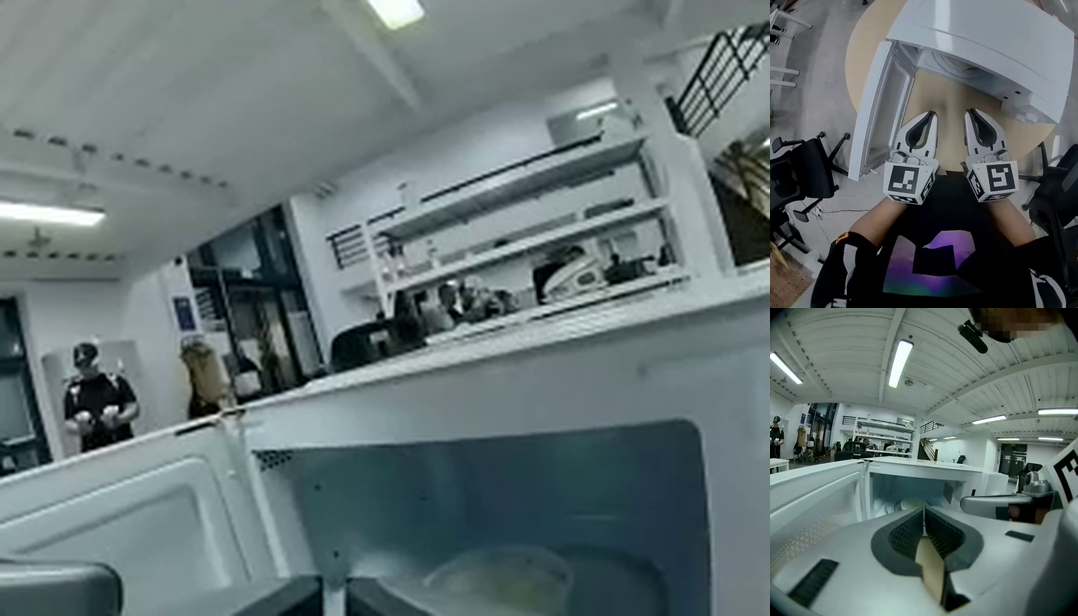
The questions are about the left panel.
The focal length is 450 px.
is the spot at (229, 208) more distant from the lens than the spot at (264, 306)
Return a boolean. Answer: false
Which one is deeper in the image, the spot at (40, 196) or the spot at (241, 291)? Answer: the spot at (241, 291)
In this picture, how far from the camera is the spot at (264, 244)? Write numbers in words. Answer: five hundred seventeen centimetres
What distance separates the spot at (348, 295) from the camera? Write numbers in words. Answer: five hundred twenty-six centimetres
